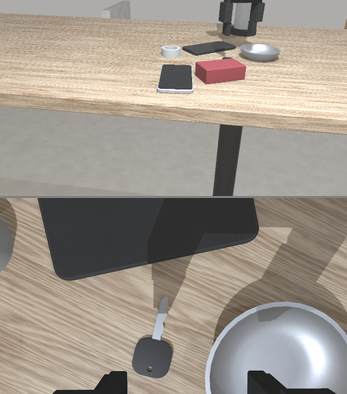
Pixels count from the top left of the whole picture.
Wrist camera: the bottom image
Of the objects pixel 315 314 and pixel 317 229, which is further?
pixel 317 229

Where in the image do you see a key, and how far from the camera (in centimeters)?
[154,349], 20.0 centimeters

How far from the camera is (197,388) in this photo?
0.204m

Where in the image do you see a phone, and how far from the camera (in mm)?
[140,230], 191 mm

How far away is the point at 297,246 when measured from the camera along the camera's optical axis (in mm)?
200

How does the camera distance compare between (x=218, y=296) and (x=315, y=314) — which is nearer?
(x=315, y=314)

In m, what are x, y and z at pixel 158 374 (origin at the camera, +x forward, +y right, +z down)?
(0.200, -0.011, 0.057)

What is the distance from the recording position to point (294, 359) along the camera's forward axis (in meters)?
0.200

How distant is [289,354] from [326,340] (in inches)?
1.02

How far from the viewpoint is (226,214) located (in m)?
0.191

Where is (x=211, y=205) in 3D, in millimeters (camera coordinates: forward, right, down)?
(191, 26, -62)

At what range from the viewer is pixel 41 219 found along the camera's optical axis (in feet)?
0.651

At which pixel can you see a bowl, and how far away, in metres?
[279, 350], 0.199 metres

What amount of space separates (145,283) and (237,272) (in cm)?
6.7

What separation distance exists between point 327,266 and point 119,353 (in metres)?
0.164

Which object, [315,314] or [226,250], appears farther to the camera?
[226,250]

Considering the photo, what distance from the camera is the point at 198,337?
203 mm

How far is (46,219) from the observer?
19.0 centimetres

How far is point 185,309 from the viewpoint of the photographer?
0.202m

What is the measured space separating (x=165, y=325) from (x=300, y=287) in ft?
0.331
